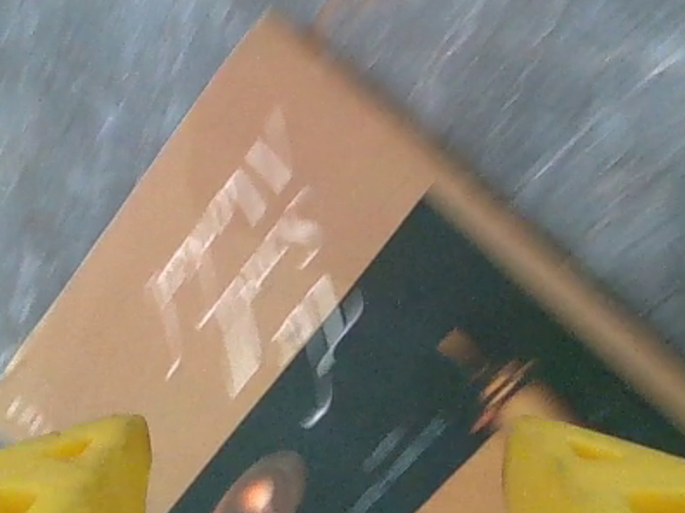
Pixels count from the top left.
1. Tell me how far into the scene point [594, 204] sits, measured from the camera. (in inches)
5.6 in.
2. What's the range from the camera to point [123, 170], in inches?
8.3 in.
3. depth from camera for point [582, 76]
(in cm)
14.2 cm.
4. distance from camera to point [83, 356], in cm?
19.1 cm.
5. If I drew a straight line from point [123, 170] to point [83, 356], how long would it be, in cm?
5.9 cm.
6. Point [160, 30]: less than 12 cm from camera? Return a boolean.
False
